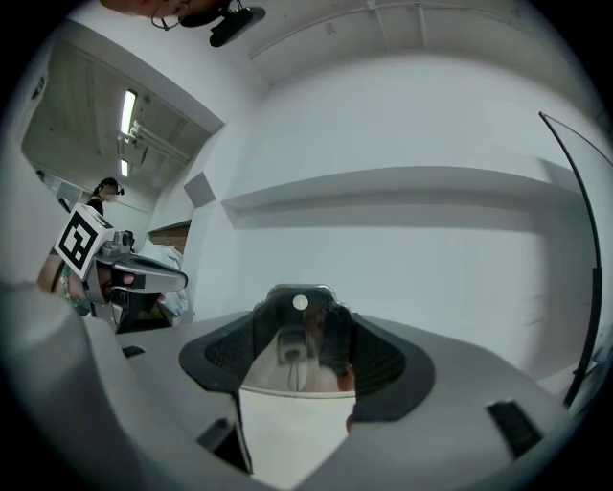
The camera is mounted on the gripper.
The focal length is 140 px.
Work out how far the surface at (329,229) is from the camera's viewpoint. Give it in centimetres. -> 62.5 centimetres
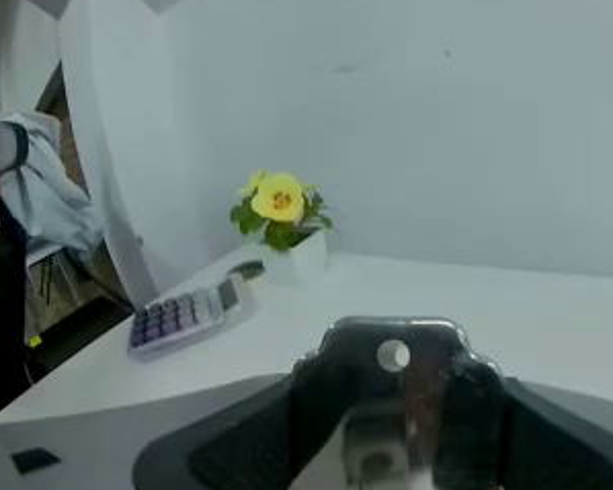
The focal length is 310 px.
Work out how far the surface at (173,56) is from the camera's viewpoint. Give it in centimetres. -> 74.3 centimetres
